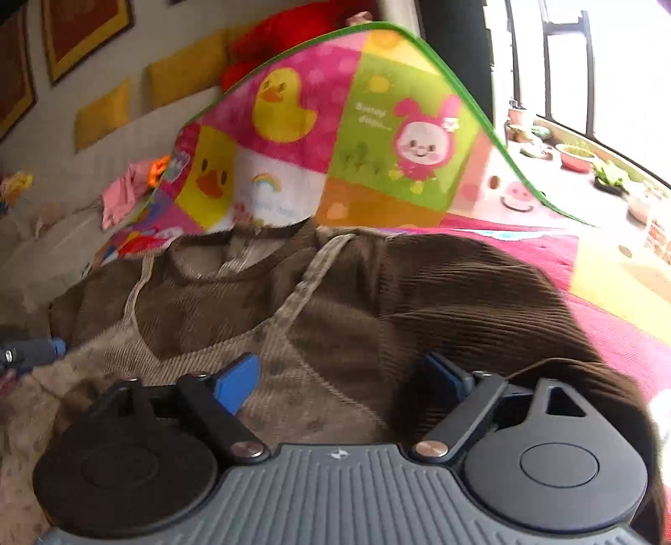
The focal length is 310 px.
How far from the camera would you say pixel 543,292 is? Report lengths in centimeters. Format: JSON -> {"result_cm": 14.2}
From the camera's point of view, is pixel 289,215 more than 80 cm away? Format: JSON -> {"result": false}
Is pixel 453,41 nearer to the camera than pixel 164,525, or the other way round? Format: JSON -> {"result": "pixel 164,525"}
Is pixel 413,351 at a shallower depth than pixel 375,118? Format: JSON -> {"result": true}
